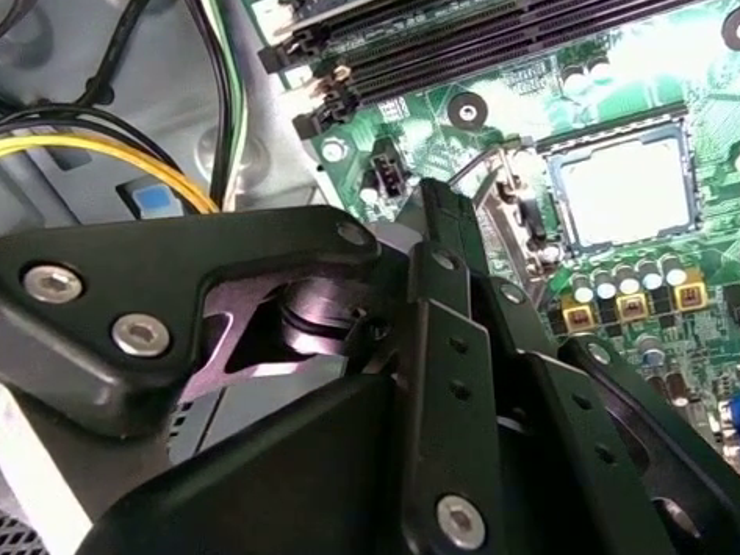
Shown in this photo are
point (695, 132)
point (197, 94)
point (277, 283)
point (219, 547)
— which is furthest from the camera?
point (197, 94)

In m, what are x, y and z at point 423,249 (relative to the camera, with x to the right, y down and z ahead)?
(0.011, -0.006, 0.124)

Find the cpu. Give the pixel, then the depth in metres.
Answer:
[625, 193], 0.183 metres

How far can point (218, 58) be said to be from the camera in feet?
0.59

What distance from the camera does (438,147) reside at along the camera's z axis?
0.625 ft

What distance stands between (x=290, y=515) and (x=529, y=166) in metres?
0.15

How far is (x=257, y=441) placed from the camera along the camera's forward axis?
0.07 meters

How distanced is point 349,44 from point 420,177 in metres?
0.05

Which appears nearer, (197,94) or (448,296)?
(448,296)

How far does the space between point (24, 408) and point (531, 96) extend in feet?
0.49

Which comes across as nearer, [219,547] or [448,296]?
[219,547]

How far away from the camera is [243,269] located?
0.10m

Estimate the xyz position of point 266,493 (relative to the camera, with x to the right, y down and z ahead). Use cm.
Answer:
(-1.1, 2.3, 6.7)

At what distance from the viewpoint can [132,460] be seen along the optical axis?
0.244 ft

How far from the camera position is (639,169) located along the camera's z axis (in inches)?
7.01

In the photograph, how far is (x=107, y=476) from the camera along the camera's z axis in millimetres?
71

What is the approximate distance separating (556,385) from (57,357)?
7.0 centimetres

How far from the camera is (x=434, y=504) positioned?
0.07 meters
